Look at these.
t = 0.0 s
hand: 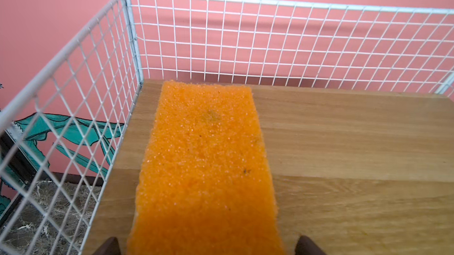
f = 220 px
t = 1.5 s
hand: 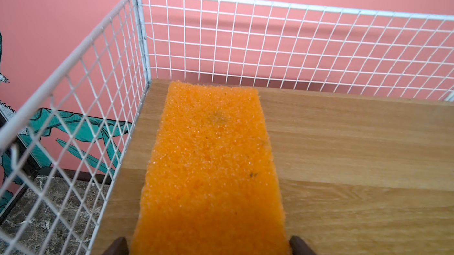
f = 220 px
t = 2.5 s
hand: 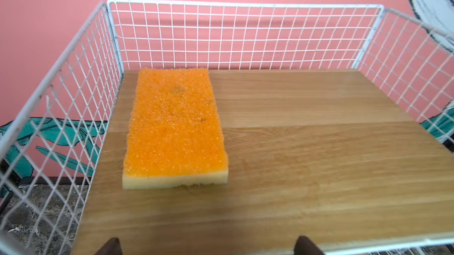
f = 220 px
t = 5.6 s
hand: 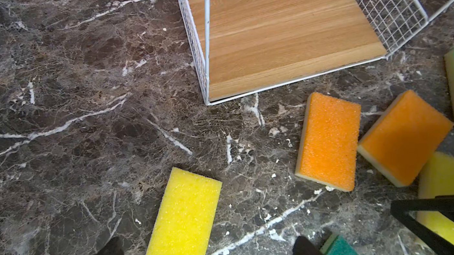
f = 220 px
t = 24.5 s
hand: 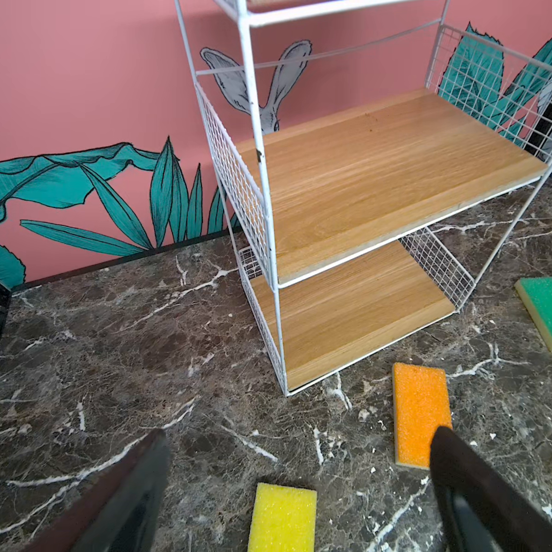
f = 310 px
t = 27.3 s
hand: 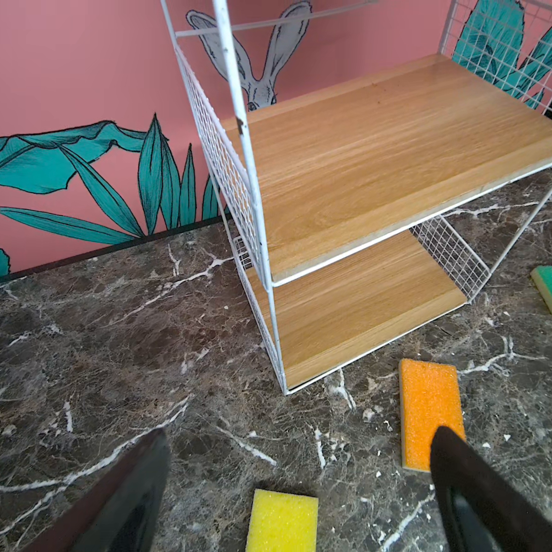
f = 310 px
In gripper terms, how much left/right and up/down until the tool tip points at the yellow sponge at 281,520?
1.3 cm to the left, then 27.2 cm down
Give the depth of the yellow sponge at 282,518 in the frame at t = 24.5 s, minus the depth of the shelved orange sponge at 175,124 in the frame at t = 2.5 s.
17.6 cm
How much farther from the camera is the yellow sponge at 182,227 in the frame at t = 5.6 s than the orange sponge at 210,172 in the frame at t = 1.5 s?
15.5 cm
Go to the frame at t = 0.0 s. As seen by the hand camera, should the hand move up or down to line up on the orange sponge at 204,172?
up
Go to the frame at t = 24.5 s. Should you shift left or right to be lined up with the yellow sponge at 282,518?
left
